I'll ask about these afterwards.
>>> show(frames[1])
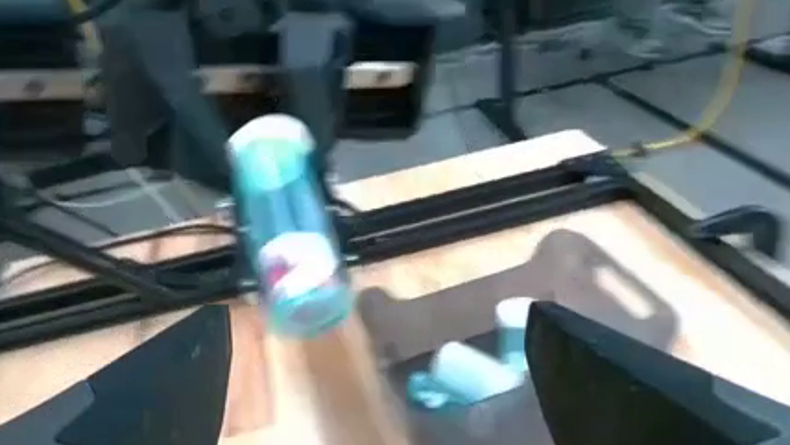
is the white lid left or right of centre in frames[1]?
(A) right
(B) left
(B)

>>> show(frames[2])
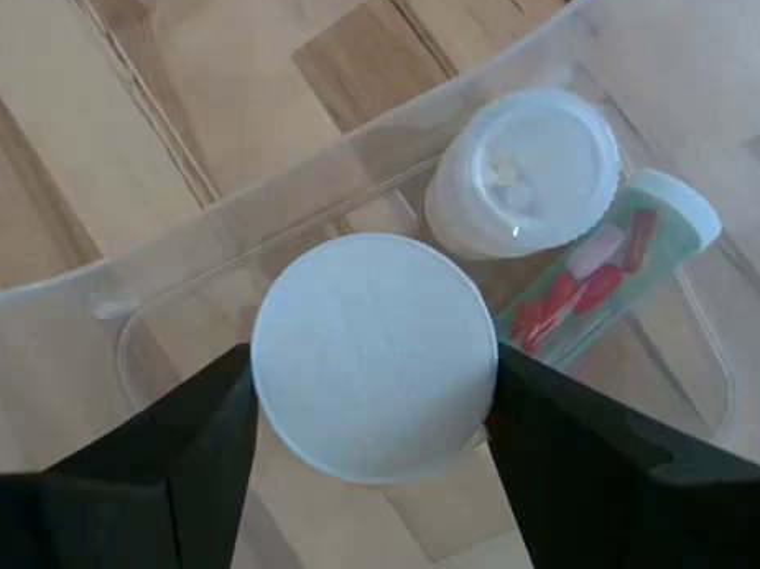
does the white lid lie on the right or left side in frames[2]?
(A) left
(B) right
(B)

